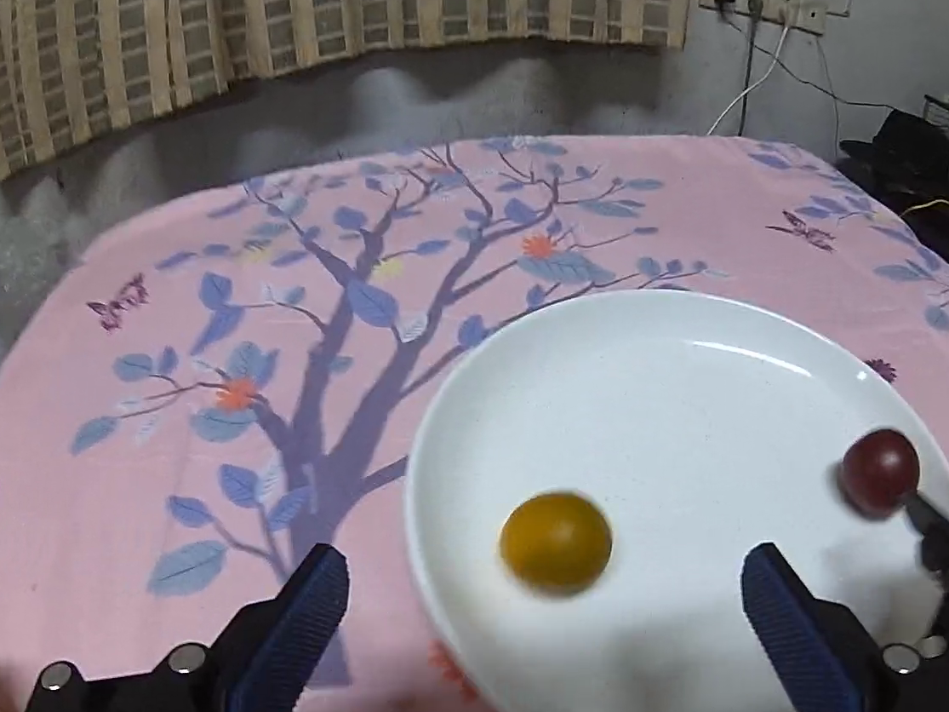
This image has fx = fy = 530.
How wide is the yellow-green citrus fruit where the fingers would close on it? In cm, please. 3.9
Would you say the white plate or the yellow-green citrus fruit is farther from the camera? white plate
